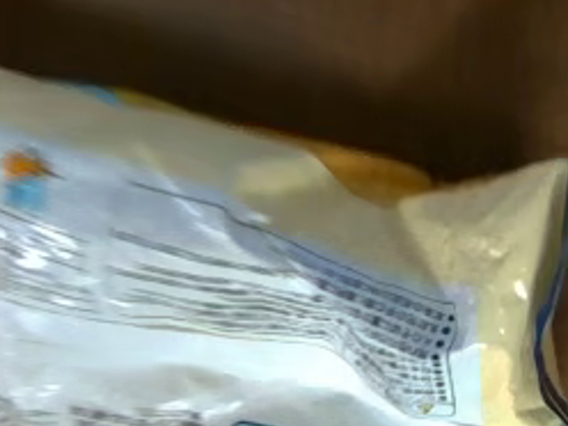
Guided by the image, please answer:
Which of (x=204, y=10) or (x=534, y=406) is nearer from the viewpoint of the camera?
(x=534, y=406)

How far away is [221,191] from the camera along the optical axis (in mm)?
160

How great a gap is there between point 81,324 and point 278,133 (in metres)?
0.069

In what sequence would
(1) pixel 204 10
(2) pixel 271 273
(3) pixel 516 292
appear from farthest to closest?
(1) pixel 204 10 → (2) pixel 271 273 → (3) pixel 516 292

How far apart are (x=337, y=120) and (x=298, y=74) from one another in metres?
0.016

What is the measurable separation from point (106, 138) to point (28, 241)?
3.4cm

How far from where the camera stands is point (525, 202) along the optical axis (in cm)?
13.5

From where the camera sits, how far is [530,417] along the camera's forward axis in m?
0.138

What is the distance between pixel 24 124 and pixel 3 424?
8.8cm

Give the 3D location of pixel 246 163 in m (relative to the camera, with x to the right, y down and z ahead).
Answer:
(-0.007, -0.010, 0.162)

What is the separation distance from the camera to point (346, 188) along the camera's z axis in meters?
0.157

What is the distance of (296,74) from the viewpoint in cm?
19.5

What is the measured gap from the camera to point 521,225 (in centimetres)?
13.5

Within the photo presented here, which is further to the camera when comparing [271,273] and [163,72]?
[163,72]

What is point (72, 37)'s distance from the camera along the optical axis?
0.752 feet

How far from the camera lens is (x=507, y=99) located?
0.170 meters

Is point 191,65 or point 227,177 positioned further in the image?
point 191,65

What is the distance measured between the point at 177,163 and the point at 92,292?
1.56 inches

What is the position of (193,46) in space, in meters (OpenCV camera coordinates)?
(-0.024, -0.044, 0.209)

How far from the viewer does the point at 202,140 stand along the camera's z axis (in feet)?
0.552

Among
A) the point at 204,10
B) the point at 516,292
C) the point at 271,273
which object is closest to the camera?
the point at 516,292

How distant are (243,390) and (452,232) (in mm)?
65

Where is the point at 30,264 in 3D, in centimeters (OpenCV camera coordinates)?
(-6.1, 1.3, 18.8)
